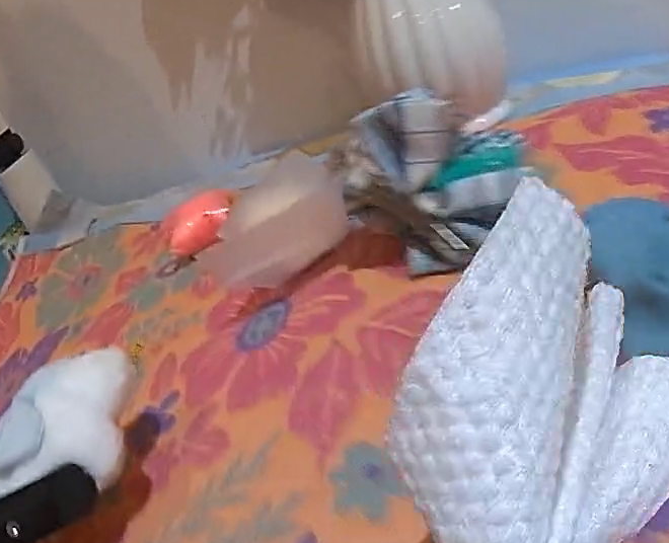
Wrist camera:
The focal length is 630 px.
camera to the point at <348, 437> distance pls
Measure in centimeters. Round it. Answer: 21 centimeters
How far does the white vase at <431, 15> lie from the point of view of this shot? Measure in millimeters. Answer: 335 millimeters
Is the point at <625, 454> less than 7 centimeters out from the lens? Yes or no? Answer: no
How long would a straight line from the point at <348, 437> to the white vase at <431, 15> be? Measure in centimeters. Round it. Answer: 24 centimeters
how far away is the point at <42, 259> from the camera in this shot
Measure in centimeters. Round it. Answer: 52 centimeters
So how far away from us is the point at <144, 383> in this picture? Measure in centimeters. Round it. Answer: 31 centimeters
